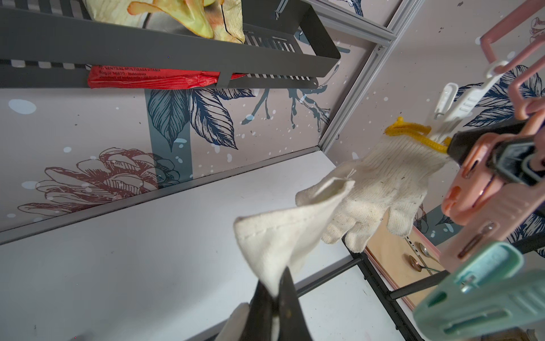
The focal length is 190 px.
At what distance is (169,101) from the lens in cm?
39.0

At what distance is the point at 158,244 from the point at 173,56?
354 millimetres

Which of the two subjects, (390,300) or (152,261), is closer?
(152,261)

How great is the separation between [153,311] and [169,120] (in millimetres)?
337

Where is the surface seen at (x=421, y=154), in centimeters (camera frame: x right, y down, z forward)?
(12.7, -1.0, 16.2)

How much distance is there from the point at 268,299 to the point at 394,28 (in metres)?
0.756

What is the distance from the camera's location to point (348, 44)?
572 millimetres

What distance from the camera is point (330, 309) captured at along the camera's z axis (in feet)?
1.363

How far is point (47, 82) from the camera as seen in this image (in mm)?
152

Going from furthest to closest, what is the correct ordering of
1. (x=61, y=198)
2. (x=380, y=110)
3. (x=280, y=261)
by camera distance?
(x=380, y=110) > (x=61, y=198) > (x=280, y=261)

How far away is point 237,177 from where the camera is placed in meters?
0.575

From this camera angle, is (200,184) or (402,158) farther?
(200,184)

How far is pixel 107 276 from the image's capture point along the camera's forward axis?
333 millimetres

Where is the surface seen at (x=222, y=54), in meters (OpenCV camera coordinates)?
(-0.051, -0.108, 0.198)

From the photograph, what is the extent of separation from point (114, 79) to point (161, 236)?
32.9 cm

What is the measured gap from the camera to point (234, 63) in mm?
215

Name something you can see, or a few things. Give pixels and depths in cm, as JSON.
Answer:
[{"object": "pink peg", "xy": [478, 189], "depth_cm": 11.8}, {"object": "off-white leather glove", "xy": [282, 236], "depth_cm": 7.2}, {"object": "knitted glove", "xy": [381, 189], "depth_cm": 18.9}]

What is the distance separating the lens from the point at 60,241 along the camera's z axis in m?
0.344
